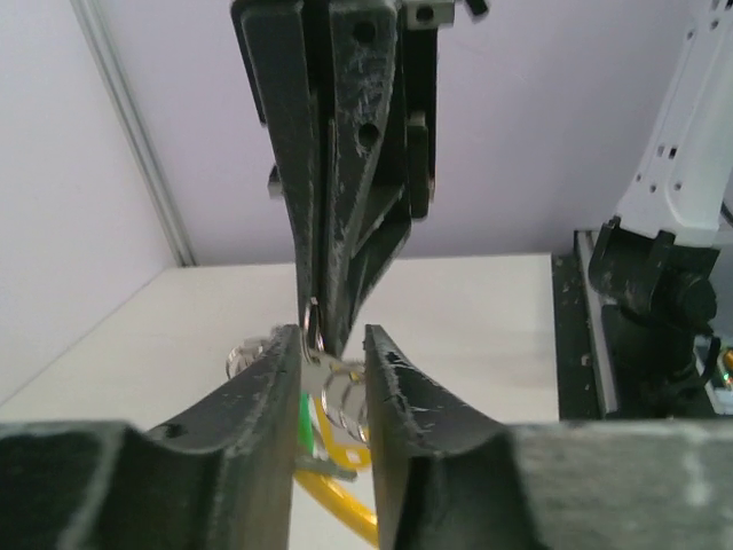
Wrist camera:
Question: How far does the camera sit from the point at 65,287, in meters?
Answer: About 0.741 metres.

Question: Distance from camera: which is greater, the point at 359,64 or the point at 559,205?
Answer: It's the point at 559,205.

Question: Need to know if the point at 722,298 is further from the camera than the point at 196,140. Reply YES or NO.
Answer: NO

